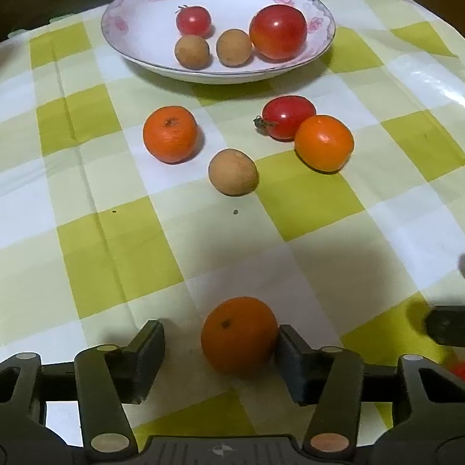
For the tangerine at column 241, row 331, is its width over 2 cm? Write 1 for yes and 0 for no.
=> 1
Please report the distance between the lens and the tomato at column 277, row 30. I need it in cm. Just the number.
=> 22.9
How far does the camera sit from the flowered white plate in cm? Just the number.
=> 27.2
